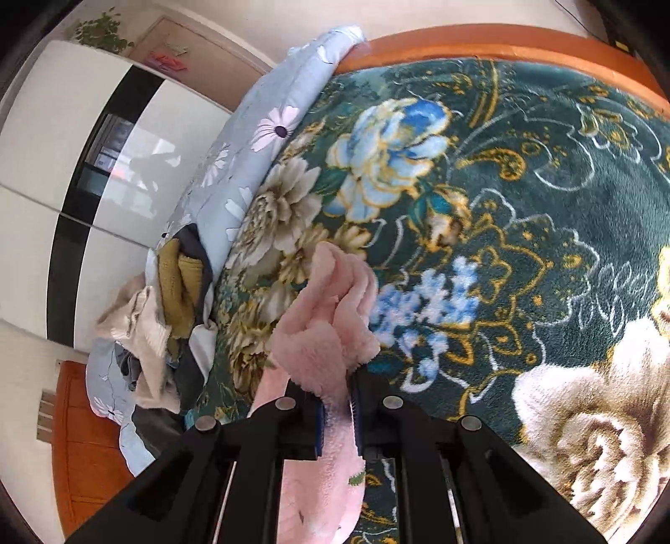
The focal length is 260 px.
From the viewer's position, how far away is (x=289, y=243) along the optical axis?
351 mm

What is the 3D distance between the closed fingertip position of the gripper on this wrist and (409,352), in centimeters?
8.5

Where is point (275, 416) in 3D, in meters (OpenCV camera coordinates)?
(-0.017, 0.039, 0.067)

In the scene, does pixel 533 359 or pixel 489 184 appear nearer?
pixel 533 359

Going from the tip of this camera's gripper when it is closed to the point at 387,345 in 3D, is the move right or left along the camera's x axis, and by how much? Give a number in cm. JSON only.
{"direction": "right", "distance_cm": 4.4}

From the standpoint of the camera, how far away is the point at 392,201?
24.3 cm

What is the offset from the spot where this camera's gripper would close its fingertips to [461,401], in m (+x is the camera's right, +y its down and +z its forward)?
(0.088, 0.046, 0.020)

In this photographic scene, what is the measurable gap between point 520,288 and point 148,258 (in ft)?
2.153

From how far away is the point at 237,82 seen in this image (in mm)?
2251

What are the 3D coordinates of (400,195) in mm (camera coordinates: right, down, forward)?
(66, -89, 238)

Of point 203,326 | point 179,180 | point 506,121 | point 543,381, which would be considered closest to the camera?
point 543,381

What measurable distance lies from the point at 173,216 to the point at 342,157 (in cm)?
120.5

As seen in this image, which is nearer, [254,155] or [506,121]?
[506,121]

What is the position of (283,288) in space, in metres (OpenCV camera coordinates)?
(-0.065, 0.006, 0.330)

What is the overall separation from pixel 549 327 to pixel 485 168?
0.140m

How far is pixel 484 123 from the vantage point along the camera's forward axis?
18.2cm

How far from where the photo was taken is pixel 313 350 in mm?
89

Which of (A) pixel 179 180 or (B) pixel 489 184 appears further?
(A) pixel 179 180

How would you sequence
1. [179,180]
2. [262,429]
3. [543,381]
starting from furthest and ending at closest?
[179,180] > [543,381] > [262,429]

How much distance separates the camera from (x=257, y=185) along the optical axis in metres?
0.467

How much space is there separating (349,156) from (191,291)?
14.67 inches

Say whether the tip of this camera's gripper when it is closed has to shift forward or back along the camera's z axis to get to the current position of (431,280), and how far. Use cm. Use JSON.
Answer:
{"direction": "forward", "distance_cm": 6.4}

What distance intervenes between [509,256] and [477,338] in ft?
0.207

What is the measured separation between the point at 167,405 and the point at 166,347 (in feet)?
0.665

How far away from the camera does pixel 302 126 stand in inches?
17.67

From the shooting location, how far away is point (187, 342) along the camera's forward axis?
0.445 meters

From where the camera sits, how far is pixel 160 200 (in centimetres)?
131.1
